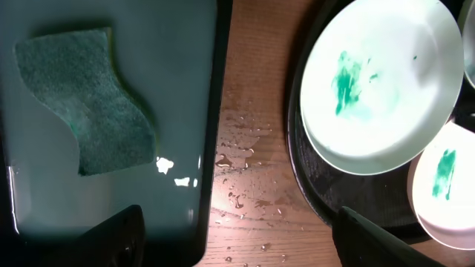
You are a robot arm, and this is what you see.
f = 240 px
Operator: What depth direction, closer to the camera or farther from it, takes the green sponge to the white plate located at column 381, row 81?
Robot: Farther
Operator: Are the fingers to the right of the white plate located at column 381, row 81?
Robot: No
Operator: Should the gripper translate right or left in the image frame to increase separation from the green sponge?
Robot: Right
